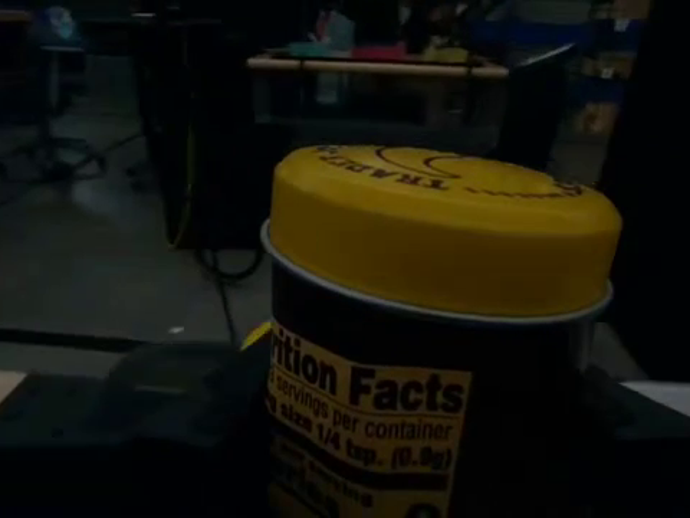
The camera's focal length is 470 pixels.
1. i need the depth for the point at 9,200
2.98 metres
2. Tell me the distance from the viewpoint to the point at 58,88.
3.54 metres
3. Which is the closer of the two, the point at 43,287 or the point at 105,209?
The point at 43,287
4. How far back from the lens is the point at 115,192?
3.13 metres
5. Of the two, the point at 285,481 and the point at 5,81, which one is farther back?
The point at 5,81
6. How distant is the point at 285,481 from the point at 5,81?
3.90 metres
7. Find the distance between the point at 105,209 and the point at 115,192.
0.32 metres
